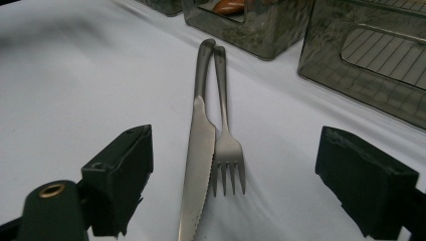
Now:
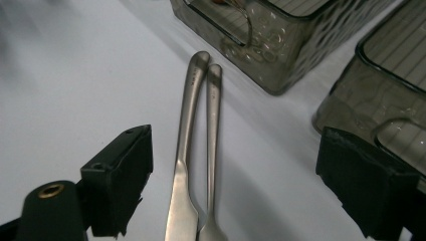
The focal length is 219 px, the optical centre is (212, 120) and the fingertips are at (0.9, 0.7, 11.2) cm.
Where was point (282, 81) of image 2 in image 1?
[272, 49]
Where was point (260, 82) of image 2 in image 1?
[255, 52]
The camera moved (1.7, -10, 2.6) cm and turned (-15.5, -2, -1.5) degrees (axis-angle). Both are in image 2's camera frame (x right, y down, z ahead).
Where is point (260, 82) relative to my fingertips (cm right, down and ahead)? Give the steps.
In image 1: (255, 52)
Lens distortion: small
Corrected for the turn = (255, 52) rotated by (15.5, 2, 1.5) degrees = (272, -20)
Parallax in y = -20 - 82 = -102 px
Pixels from centre = -20 - 120 = -140 px
Depth = (focal length * move down - pixels from centre * move ahead) / parallax = (219 * (-10) - (-140) * 2.6) / (-102) = (-2190 - (-364)) / (-102) = -1826 / (-102) = 17.9 cm
Right of the camera = (x - centre x) * depth / focal length = (260 - 212) * 17.9 / 219 = 3.9 cm
Down from the camera = (y - centre y) * depth / focal length = (82 - 120) * 17.9 / 219 = -3.1 cm
Offset = (right, down, depth) - fingertips = (3.9, -3.1, 17.9) - (0.9, 0.7, 11.2) = (3.0, -3.8, 6.7) cm
Is that point where the fingertips would close? no
